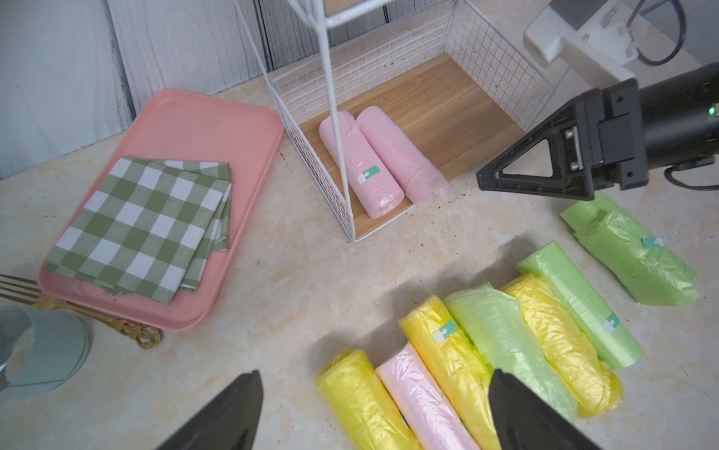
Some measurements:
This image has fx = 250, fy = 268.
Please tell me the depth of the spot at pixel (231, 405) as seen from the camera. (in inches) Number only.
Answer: 2.9
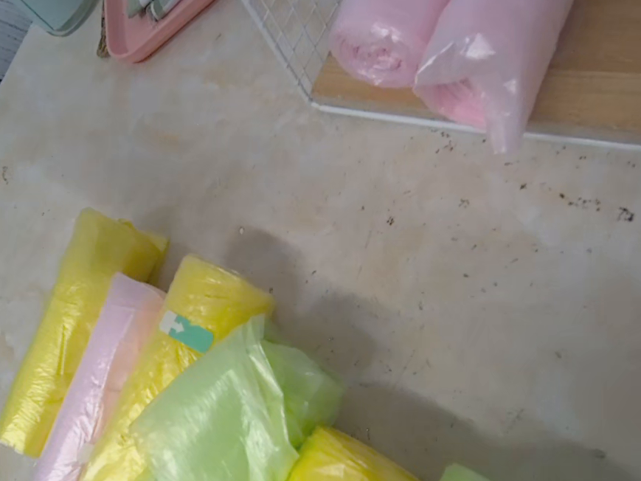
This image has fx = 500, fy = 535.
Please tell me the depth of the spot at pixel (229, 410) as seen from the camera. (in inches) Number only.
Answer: 6.7
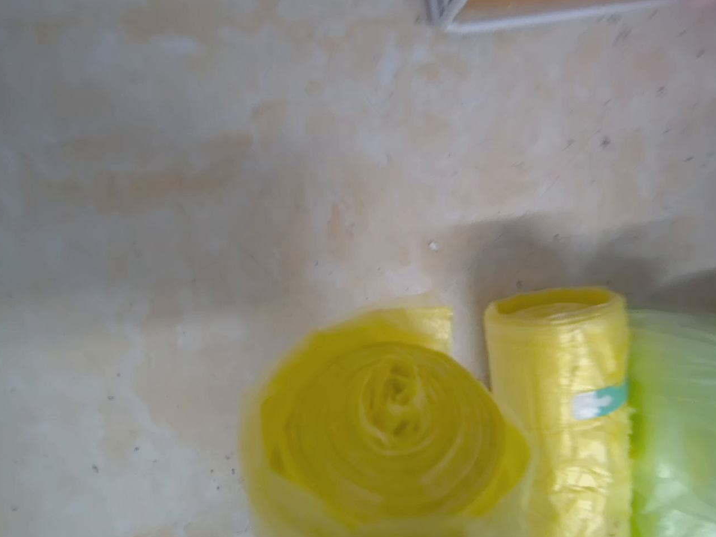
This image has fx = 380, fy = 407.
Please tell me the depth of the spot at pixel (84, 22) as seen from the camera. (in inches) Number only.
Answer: 5.6
